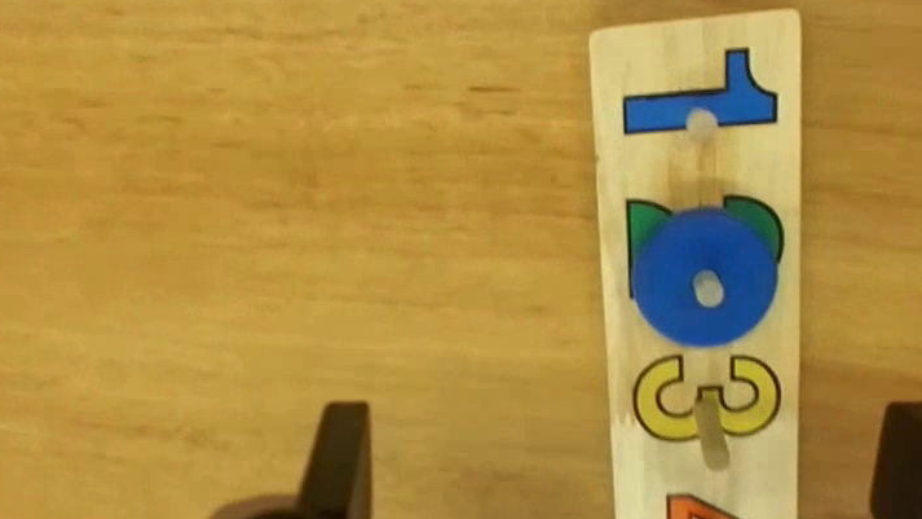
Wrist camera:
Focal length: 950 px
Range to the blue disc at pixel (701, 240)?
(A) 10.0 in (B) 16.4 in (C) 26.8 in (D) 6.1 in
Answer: (A) 10.0 in
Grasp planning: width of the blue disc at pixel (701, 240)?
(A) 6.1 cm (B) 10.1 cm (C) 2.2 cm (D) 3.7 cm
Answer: (D) 3.7 cm
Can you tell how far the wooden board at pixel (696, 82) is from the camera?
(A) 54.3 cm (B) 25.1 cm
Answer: (B) 25.1 cm
